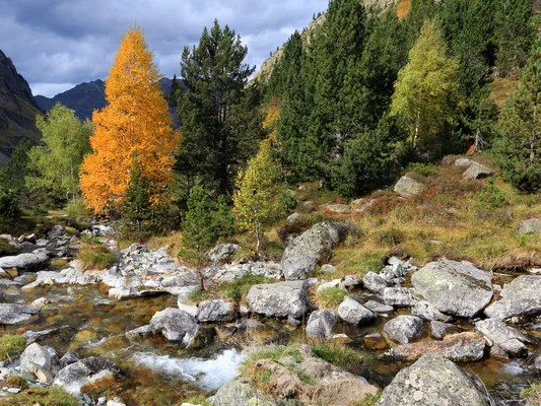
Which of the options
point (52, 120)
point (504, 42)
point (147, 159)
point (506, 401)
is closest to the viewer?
point (506, 401)

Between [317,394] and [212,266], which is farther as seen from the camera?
[212,266]

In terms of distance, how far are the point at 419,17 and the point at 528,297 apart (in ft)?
220

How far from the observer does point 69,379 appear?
9079 millimetres

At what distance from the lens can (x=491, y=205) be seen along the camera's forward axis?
23314 millimetres

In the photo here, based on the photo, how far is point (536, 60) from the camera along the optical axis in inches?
973

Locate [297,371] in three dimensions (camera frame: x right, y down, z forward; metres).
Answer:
(0.55, 3.40, 7.13)

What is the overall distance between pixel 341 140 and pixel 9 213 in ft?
95.0

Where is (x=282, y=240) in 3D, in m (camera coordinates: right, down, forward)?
(0.79, 2.41, 23.07)

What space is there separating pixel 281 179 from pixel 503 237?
2243 cm

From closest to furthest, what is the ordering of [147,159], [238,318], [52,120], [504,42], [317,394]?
[317,394] → [238,318] → [147,159] → [52,120] → [504,42]

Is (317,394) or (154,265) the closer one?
(317,394)

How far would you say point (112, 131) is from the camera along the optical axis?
81.8 ft

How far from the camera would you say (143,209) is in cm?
2442

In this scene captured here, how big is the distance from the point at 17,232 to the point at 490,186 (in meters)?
36.4

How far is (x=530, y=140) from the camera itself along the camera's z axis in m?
24.3

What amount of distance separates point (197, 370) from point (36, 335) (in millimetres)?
6229

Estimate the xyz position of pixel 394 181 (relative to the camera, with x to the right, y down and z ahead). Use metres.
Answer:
(11.19, -1.97, 32.05)

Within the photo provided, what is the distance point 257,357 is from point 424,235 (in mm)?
16705

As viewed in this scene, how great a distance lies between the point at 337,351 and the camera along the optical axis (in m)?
9.15

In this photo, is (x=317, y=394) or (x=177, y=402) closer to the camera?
(x=317, y=394)

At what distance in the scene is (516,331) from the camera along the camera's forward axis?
36.7ft

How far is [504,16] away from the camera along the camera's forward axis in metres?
61.2
